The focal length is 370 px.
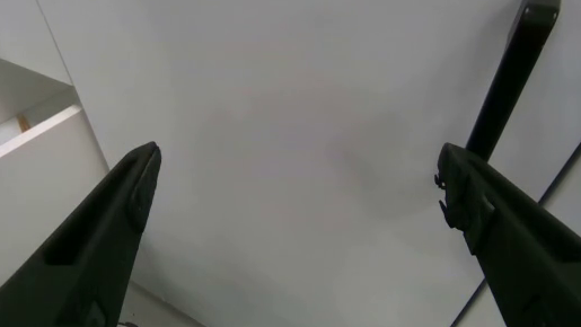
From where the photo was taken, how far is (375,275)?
286 mm

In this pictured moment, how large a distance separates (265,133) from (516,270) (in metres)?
0.182

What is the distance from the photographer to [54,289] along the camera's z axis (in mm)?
67

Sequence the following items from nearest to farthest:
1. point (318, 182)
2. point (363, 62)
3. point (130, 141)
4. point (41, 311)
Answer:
point (41, 311), point (363, 62), point (318, 182), point (130, 141)

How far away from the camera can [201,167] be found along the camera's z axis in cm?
31.1

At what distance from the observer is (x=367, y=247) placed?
0.270 m

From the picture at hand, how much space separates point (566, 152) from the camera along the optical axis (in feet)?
0.559

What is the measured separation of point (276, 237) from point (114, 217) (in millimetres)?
240

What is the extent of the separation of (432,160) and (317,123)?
0.221 ft

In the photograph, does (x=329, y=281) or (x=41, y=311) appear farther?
(x=329, y=281)

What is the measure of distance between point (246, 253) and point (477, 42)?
0.918ft

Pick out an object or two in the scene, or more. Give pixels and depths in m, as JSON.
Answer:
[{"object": "black handle", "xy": [515, 73], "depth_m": 0.149}]

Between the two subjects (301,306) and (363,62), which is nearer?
(363,62)

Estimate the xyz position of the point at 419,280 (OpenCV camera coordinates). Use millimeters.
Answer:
(91, 84, 266)

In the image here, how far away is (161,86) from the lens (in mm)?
271

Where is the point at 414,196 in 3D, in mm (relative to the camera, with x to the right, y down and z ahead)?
(73, 20, 221)

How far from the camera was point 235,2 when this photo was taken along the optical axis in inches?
7.69

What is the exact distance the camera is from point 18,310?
0.063 m
